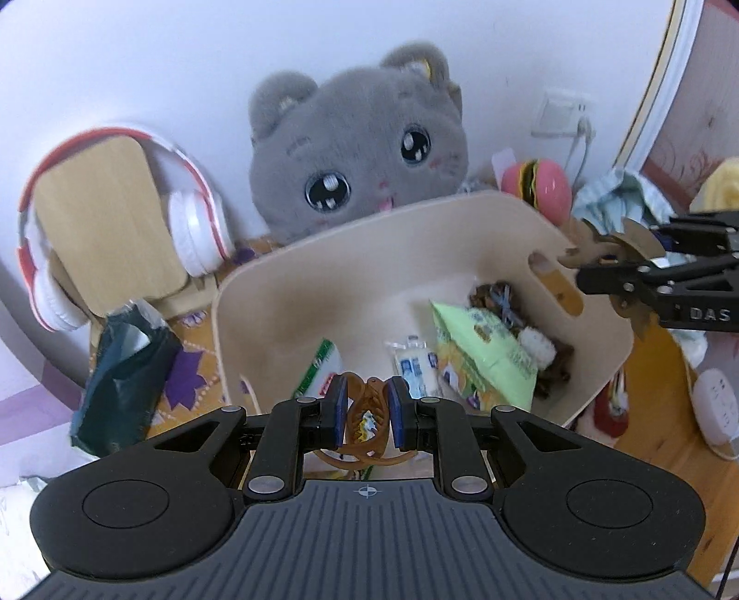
Q: camera-to-spot at pixel (297, 344) minus camera-to-spot at pixel (285, 260)?
A: 0.062 m.
Q: How far away does the spot at pixel (153, 446) sit from the point where this was shot?
A: 0.068 m.
Q: Range to the spot at pixel (157, 387)?
A: 0.294 m.
Q: Along the viewing direction, how far away is the spot at pixel (272, 156)?
A: 0.299 m.
Q: How much distance lies between the spot at pixel (157, 387) and the spot at pixel (153, 446), point to point?
A: 0.282 m.
Q: What's the depth to the spot at pixel (134, 253)?
A: 0.284 m.
Q: How far back from the lens is the spot at pixel (120, 340)?
A: 0.264 m.
